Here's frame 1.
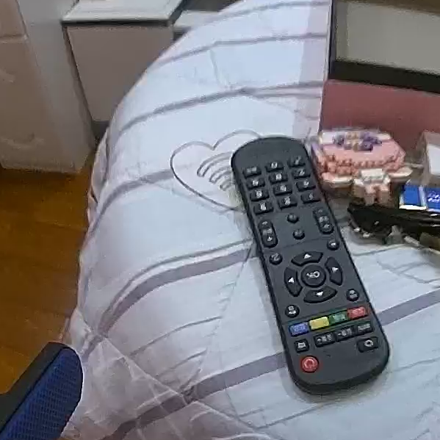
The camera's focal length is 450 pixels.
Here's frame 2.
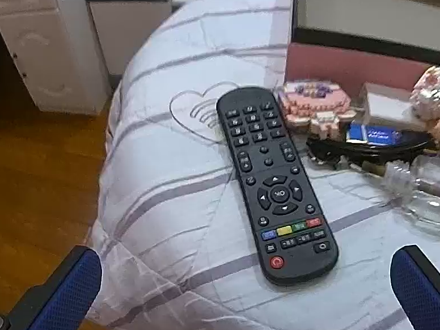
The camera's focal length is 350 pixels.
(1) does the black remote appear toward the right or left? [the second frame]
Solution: right
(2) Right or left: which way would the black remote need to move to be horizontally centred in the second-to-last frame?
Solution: left
